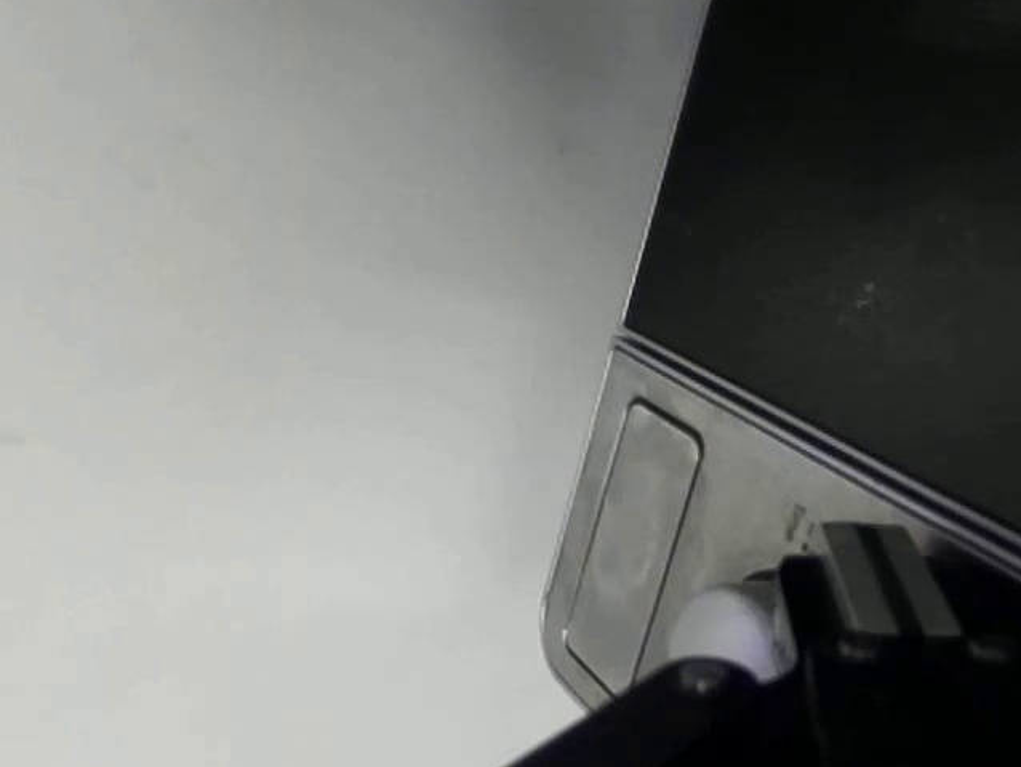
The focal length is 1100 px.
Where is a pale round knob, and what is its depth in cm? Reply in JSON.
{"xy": [717, 628], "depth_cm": 18.9}
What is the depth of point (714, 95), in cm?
21.9
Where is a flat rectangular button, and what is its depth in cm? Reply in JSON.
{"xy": [632, 540], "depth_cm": 22.9}
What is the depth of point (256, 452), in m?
0.216
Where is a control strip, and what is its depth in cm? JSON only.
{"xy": [744, 473], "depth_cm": 20.3}
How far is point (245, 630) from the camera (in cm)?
22.9
